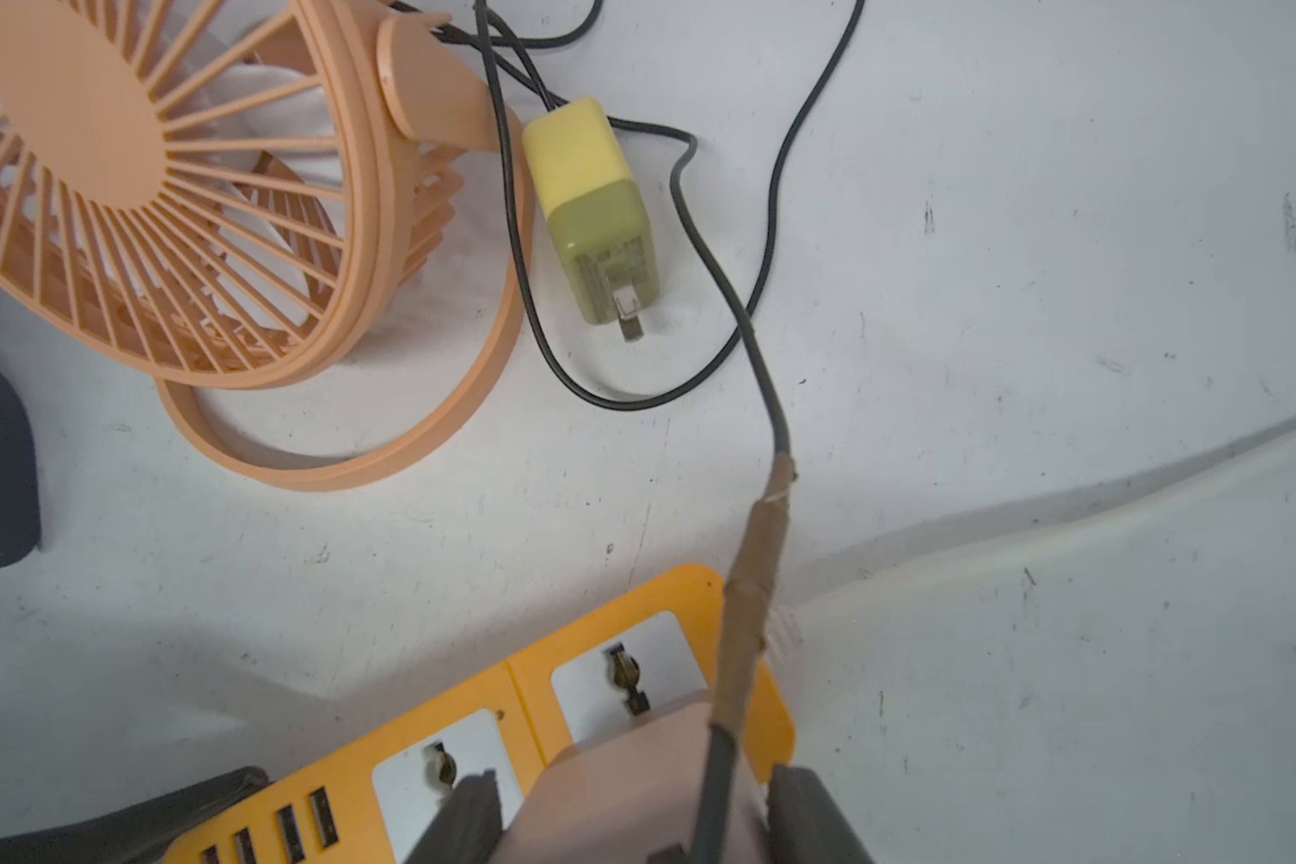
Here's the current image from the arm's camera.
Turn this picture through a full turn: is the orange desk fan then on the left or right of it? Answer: Left
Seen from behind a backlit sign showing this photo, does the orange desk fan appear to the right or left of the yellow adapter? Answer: Right
